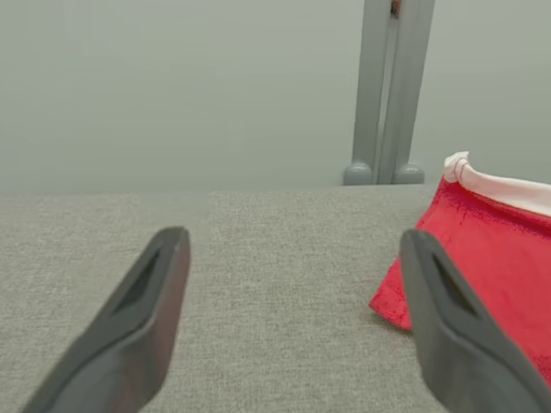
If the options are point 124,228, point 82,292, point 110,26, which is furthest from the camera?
point 110,26

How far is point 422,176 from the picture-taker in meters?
0.71

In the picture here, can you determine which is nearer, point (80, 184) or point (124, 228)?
point (124, 228)

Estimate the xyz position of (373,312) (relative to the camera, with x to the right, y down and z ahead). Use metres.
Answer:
(0.049, 0.053, 0.264)

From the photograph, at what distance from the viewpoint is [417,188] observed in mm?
396

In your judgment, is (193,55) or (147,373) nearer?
(147,373)

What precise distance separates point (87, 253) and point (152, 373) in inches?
9.80

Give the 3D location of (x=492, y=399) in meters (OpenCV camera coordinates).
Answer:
(0.030, 0.027, 0.072)

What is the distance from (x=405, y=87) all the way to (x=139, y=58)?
32.3 cm

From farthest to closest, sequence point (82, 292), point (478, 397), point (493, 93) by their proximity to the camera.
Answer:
point (493, 93), point (82, 292), point (478, 397)

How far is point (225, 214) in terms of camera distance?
1.164 ft

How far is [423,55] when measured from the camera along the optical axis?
2.069ft

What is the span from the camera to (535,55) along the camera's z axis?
2.073ft

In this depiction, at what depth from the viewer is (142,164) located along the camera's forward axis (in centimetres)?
68.8

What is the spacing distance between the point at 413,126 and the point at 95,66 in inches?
15.70

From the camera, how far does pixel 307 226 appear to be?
1.114ft

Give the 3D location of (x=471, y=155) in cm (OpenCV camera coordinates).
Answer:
(26.0, -6.8, 70.0)

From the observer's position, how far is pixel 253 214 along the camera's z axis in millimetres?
356

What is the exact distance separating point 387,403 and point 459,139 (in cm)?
53.6

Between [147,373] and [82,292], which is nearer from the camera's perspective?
[147,373]

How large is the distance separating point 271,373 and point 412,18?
0.50 m

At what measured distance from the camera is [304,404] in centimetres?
21.7

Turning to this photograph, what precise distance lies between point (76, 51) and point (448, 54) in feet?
1.44
